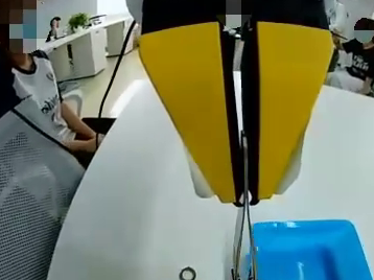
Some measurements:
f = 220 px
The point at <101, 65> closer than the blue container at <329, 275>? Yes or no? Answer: No
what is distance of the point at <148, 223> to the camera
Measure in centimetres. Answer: Approximately 26.0 centimetres
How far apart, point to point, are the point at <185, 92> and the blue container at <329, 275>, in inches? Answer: Approximately 10.0 inches
